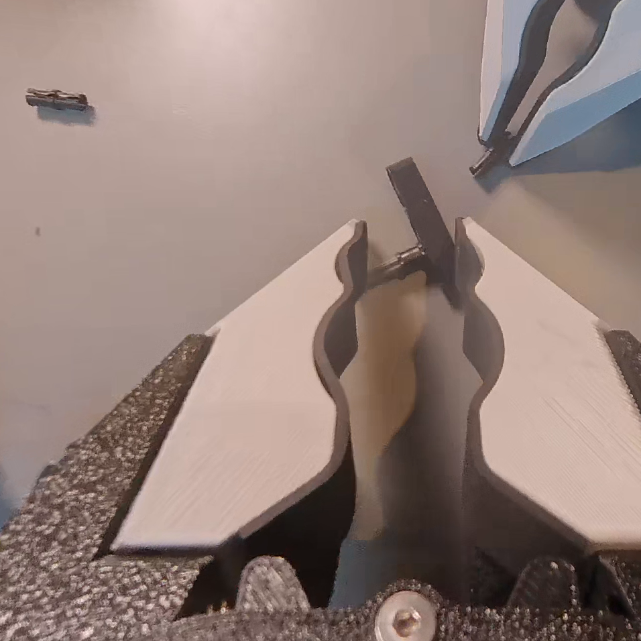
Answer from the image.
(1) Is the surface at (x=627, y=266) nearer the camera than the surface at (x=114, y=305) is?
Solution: Yep
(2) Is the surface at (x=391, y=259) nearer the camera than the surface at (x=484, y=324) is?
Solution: Nope
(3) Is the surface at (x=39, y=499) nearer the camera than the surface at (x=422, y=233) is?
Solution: Yep
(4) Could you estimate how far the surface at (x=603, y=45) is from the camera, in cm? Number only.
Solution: 10.9
